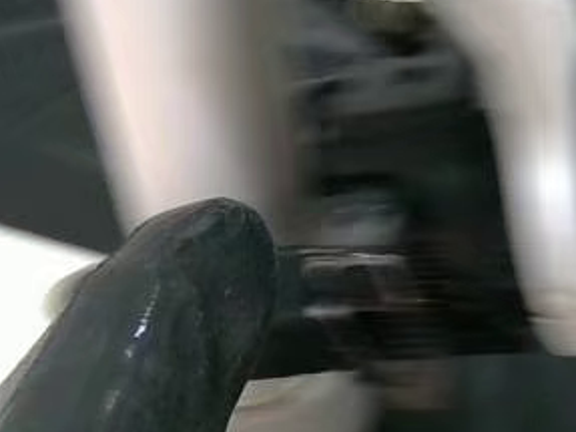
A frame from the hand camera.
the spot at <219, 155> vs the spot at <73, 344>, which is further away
the spot at <219, 155>

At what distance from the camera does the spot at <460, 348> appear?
roughly 14.3 centimeters

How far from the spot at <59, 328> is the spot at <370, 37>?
roughly 7.9 centimeters

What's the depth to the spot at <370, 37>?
roughly 13.3 centimeters

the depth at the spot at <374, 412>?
roughly 21.5 centimeters

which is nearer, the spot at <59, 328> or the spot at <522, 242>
the spot at <59, 328>

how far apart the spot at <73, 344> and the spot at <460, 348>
roughly 9.0 centimeters

